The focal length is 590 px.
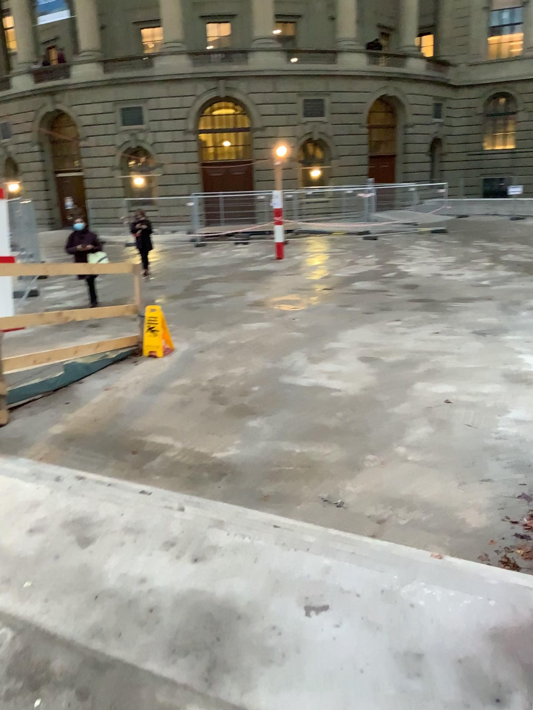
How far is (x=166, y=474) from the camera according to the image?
4.50m

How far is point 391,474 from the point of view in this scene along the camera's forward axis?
435 cm

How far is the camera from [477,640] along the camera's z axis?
1722 mm

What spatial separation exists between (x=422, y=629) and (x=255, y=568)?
596 mm

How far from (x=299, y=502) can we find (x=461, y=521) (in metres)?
1.05

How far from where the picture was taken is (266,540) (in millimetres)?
2311

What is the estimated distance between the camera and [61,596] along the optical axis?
200 cm

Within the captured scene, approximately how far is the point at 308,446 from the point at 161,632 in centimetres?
311

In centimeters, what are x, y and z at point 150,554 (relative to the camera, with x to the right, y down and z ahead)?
(-43, 78, 222)

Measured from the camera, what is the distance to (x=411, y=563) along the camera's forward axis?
88.7 inches

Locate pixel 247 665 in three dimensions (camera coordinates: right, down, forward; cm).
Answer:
(-5, 91, 167)

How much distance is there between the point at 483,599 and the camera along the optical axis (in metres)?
1.89

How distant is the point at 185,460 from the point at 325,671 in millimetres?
3177

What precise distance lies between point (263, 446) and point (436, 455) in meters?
1.38

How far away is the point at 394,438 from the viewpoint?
491 centimetres

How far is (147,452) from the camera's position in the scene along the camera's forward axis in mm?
4867

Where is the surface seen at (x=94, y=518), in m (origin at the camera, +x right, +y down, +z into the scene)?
(-0.72, 0.72, 2.47)
